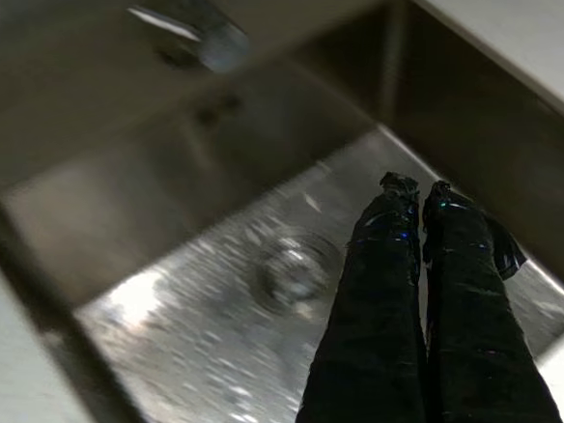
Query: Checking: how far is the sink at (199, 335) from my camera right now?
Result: 699 mm
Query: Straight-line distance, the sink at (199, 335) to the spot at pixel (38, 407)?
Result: 270 mm
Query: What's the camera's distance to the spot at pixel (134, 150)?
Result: 618 mm
